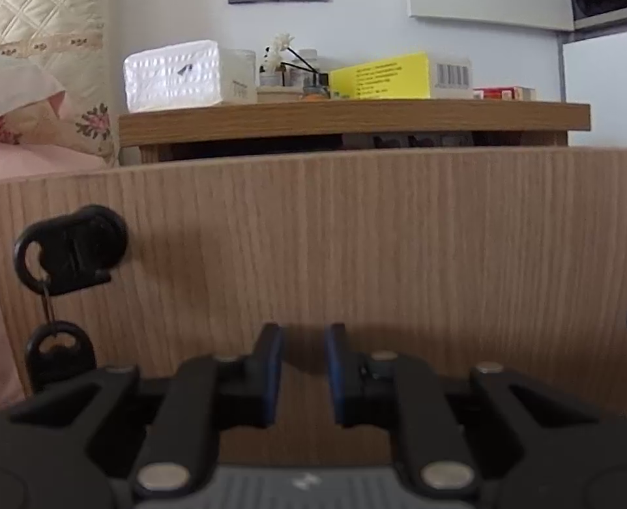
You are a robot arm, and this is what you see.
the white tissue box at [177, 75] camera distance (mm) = 386
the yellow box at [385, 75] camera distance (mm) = 425
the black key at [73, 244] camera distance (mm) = 137
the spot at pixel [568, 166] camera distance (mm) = 160
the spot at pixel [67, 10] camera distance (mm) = 604
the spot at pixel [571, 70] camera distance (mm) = 768
